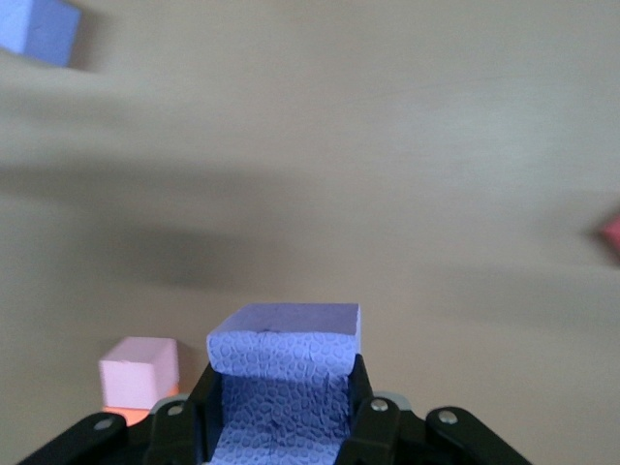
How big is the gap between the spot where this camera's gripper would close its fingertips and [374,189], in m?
0.286

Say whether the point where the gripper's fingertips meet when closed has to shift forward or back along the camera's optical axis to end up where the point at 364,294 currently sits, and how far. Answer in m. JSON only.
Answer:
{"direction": "forward", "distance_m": 0.277}

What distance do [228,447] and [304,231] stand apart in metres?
0.307

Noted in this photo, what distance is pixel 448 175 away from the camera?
40.8cm

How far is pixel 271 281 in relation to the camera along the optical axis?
44.7 centimetres

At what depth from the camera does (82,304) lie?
473 mm

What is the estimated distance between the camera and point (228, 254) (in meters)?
0.444

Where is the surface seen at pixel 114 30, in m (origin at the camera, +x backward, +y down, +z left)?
(-0.405, -0.222, 0.216)

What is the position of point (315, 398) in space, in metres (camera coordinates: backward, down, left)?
(-0.135, 0.059, -0.001)

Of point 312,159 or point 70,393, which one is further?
point 70,393

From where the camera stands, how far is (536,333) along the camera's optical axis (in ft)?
1.424

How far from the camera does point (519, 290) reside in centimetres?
42.6

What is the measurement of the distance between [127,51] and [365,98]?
0.873ft

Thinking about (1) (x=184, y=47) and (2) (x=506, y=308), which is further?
(2) (x=506, y=308)

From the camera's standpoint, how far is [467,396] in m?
0.455

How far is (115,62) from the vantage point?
0.411m

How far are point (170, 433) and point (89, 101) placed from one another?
436 mm

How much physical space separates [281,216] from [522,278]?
0.929 feet

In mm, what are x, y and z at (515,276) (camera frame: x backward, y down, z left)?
(-423, 48, -231)

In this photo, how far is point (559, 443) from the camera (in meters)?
0.458

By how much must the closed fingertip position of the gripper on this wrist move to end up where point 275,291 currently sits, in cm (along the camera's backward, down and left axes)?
(-28.5, 0.8, 3.3)

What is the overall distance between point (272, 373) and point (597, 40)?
453mm

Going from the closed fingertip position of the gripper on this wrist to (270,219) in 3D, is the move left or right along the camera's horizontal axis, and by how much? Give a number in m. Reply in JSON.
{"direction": "left", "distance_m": 0.037}

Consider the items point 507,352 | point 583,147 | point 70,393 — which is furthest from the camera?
point 70,393

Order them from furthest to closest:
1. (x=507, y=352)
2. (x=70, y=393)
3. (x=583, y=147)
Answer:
(x=70, y=393)
(x=507, y=352)
(x=583, y=147)

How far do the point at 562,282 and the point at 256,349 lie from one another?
415 millimetres
